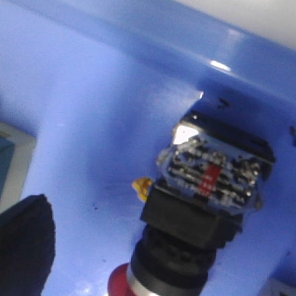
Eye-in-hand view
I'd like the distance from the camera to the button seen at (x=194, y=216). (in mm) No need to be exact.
119
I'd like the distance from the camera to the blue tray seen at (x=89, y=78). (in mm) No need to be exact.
148
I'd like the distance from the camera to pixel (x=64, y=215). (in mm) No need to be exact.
168
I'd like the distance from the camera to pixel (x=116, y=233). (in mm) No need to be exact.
164
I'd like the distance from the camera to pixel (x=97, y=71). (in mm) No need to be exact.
146
